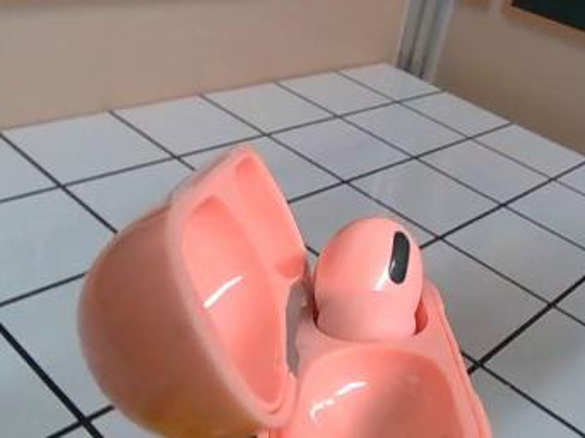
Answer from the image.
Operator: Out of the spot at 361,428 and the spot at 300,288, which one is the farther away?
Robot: The spot at 300,288
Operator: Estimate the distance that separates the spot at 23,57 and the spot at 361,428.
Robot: Approx. 545 millimetres
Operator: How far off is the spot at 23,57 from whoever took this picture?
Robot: Approx. 547 millimetres
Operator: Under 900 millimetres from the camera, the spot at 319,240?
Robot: Yes
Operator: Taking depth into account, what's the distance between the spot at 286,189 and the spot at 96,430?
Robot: Approx. 272 millimetres
